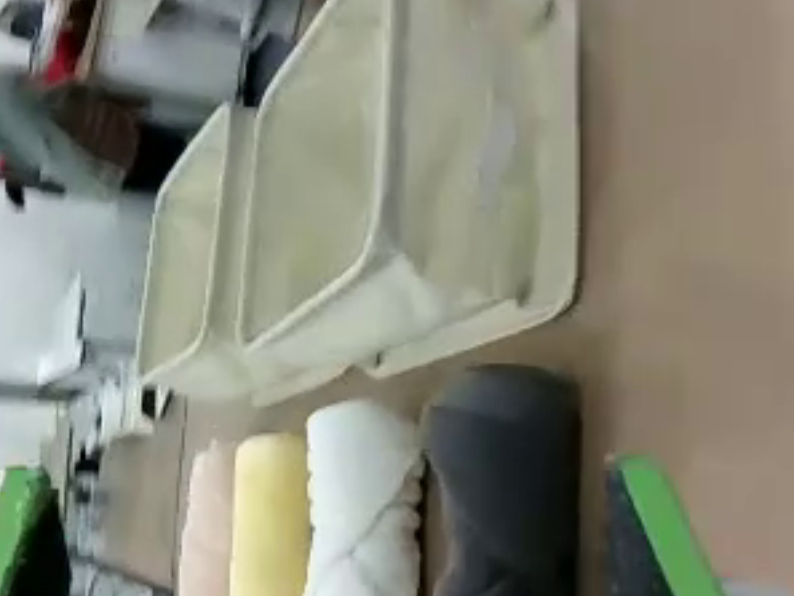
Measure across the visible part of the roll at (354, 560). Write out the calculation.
Physical size ≈ 7.1 cm
Edge pixels: (311, 559), (418, 562)
Size in pixels = sqrt((418 - 311)^2 + (562 - 559)^2) = 107 px
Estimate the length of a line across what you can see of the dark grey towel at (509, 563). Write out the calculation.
Physical size ≈ 6.7 cm
Edge pixels: (450, 562), (576, 566)
Size in pixels = sqrt((576 - 450)^2 + (566 - 562)^2) = 126 px
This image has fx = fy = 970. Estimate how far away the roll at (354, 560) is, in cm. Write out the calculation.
Depth = focal length * physical size / size in pixels = 970 * 7.1 / 107 = 64.4 cm
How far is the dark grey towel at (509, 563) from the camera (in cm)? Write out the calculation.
Depth = focal length * physical size / size in pixels = 970 * 6.7 / 126 = 51.6 cm
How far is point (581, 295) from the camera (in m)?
0.546
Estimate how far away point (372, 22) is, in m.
0.657
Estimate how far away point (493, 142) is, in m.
0.547
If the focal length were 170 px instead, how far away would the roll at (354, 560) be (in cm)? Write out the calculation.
Depth = focal length * physical size / size in pixels = 170 * 7.1 / 107 = 11.3 cm
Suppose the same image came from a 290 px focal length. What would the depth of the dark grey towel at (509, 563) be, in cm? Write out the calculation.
Depth = focal length * physical size / size in pixels = 290 * 6.7 / 126 = 15.4 cm
